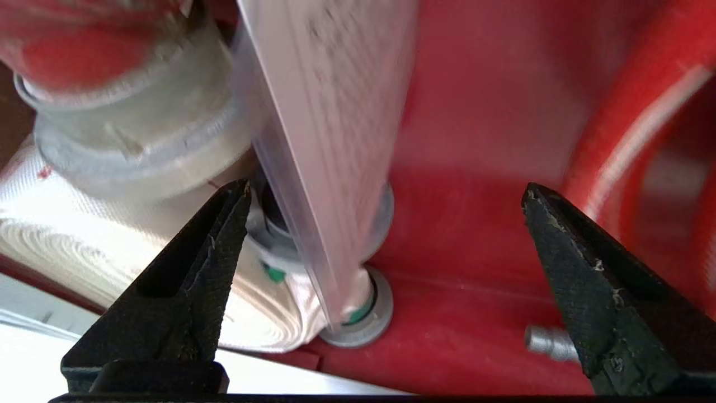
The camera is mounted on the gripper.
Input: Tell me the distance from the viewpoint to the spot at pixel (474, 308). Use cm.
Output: 46.7 cm
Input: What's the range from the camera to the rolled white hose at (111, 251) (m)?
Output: 0.223 m
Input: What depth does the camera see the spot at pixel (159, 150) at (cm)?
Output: 14.7 cm
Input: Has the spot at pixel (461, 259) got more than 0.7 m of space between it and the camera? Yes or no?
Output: No
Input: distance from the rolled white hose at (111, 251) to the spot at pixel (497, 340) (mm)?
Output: 412 mm
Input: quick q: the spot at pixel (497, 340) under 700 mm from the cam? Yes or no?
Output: Yes
